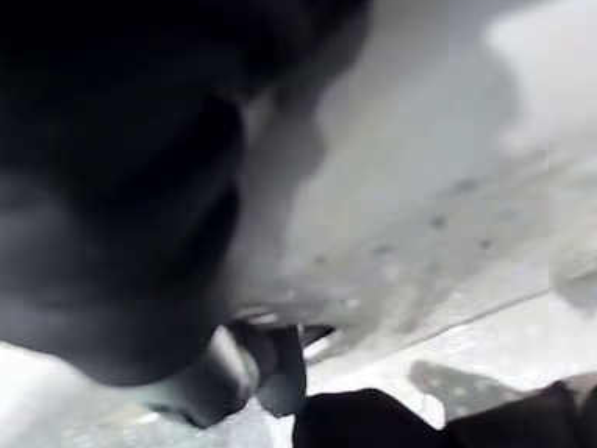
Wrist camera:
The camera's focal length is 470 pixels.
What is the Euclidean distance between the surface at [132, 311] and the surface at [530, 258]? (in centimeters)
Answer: 10.9 cm
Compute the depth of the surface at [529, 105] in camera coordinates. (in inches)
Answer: 2.7 in
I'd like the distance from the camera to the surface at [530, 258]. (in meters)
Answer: 0.131 m
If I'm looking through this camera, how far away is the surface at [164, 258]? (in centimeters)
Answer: 6.2 cm
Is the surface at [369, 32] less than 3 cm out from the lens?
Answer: no
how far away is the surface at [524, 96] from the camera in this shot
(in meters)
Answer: 0.066 m
